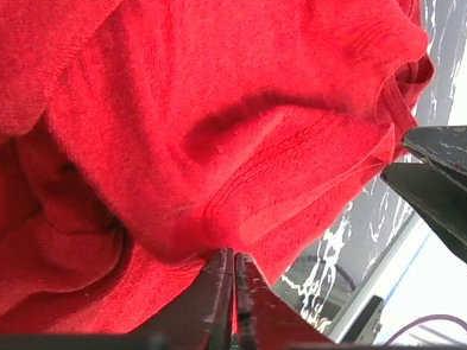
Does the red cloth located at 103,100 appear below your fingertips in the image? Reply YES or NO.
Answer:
NO.
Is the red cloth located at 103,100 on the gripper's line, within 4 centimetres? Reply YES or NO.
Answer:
NO.
